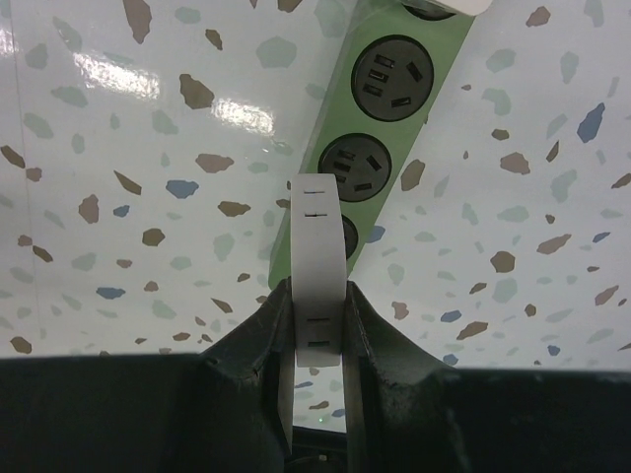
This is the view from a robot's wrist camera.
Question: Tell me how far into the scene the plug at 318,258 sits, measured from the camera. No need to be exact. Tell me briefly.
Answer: 0.13 m, roughly.

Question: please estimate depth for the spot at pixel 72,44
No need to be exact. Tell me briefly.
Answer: Looks like 0.18 m.

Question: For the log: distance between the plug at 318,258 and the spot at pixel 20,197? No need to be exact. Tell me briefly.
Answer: Roughly 0.21 m in a straight line.

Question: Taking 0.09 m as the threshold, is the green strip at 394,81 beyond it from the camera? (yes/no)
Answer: yes

